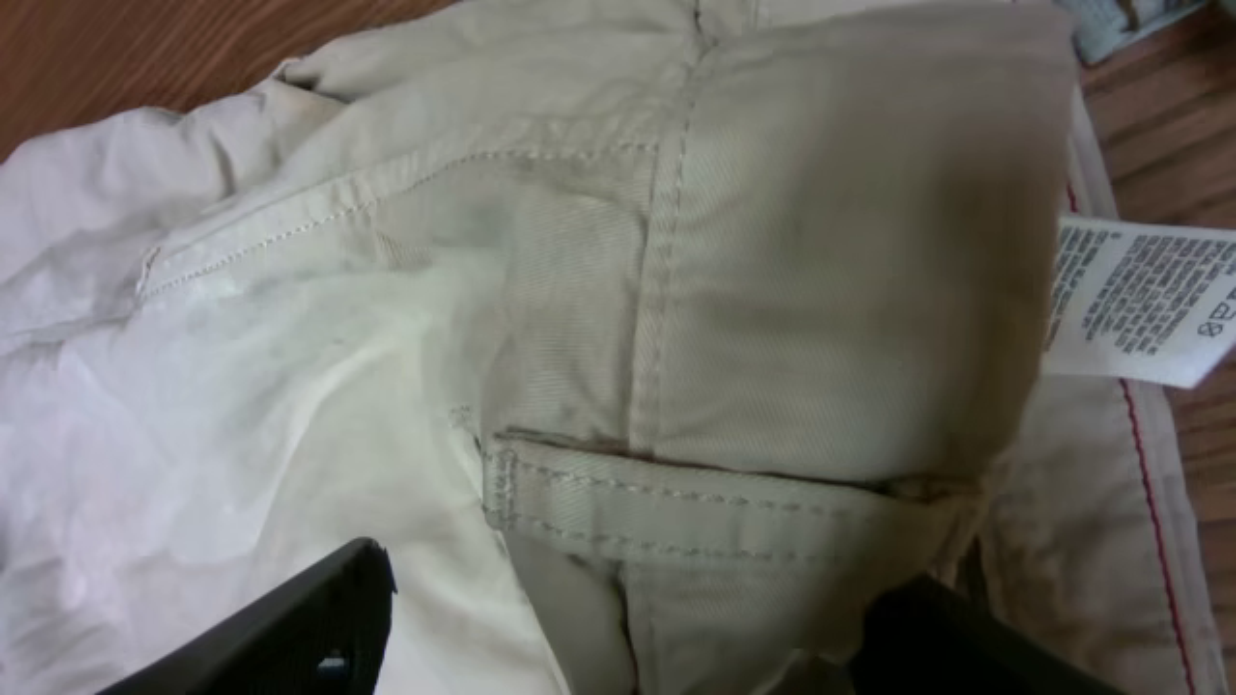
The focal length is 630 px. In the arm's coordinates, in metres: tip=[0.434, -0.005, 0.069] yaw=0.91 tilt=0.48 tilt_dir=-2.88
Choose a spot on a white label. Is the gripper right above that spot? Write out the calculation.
White label: at (1144, 278)
Spot straight below the gripper: (716, 449)
Gap right in the picture ≈ 0.085 m
Gap up in the picture ≈ 0.044 m
Picture right, in the arm's axes = (cos(yaw), sin(yaw)) = (cos(0.91), sin(0.91)) = (0.614, 0.790)
Picture up, in the arm's axes = (-sin(yaw), cos(yaw)) = (-0.790, 0.614)
Move = gap right × picture right + gap up × picture up = 0.085 × (0.614, 0.790) + 0.044 × (-0.790, 0.614) = (0.017, 0.094) m
Target = tip + move = (0.434, -0.005) + (0.017, 0.094) = (0.451, 0.089) m
Distance to move = √(0.017² + 0.094²) = 0.096 m
Lined up (within 0.02 m)? 0.096 ≥ 0.02, so no
